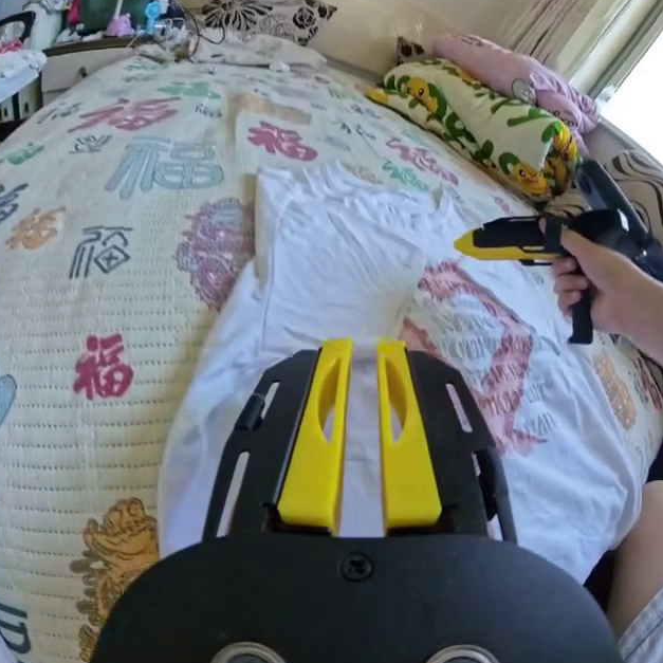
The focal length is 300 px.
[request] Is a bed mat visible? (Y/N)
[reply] Y
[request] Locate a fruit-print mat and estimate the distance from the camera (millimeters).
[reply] no fruit-print mat visible
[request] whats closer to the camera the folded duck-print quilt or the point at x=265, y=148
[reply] point at x=265, y=148
